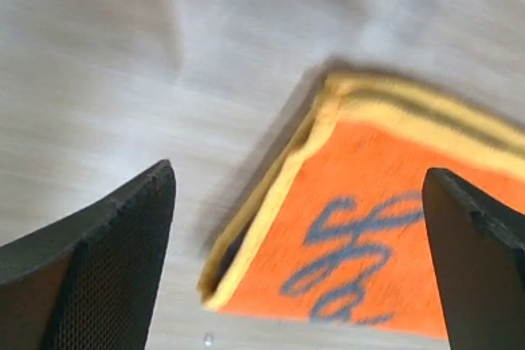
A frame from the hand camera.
end effector approach distance the orange towel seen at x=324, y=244: 0.6 inches.
